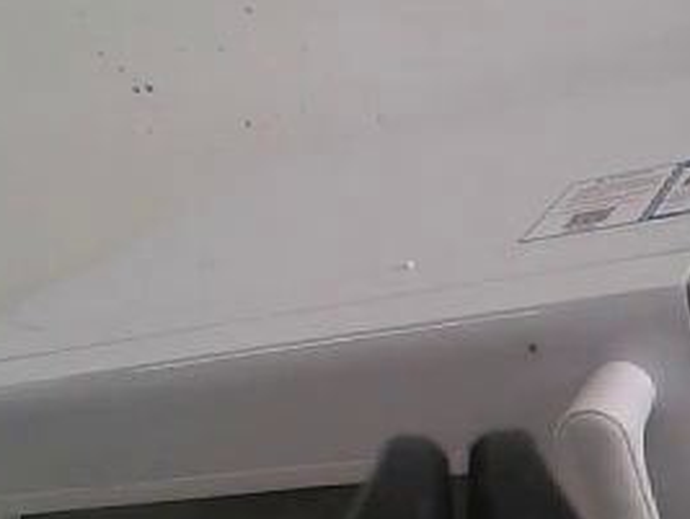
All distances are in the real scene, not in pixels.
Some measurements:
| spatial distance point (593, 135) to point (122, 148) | 0.37 m |
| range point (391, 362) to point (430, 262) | 0.07 m |
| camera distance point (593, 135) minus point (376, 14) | -0.15 m |
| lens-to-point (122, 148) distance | 0.84 m |
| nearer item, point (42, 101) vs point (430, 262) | point (430, 262) |
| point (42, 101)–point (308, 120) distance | 0.20 m |
